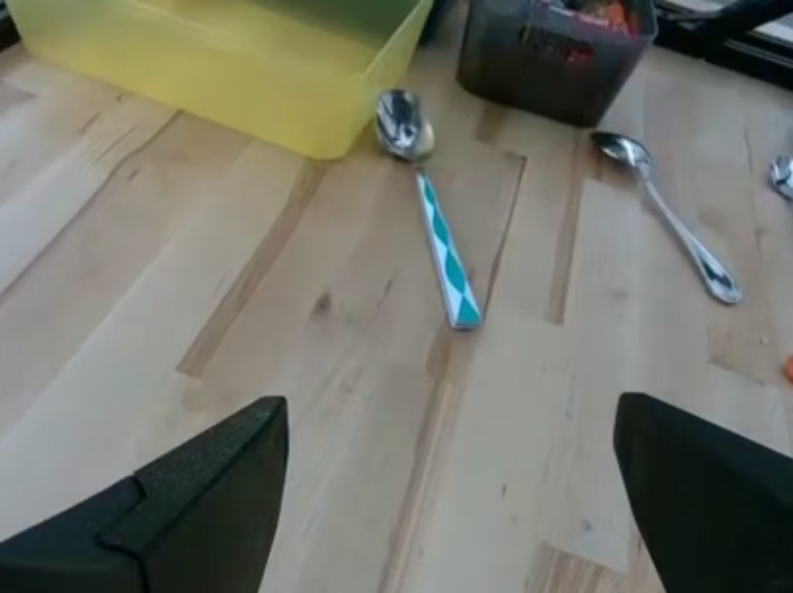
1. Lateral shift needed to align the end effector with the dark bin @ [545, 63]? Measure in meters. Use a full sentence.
The arm's lateral step to align the jaws with the dark bin @ [545, 63] is 0.098m right.
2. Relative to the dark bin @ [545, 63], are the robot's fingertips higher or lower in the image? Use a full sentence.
The robot's fingertips are lower in the image.
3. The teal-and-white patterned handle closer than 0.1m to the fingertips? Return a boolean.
false
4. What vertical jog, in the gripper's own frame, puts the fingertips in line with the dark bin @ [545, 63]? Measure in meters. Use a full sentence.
For the arm to point straight at the dark bin @ [545, 63], its up/down shift in the gripper's own frame is 0.068m up.
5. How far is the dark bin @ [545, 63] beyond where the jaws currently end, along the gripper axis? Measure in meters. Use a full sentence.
The dark bin @ [545, 63] lies ahead of the gripper tips, along the gripper axis, by 0.408m.
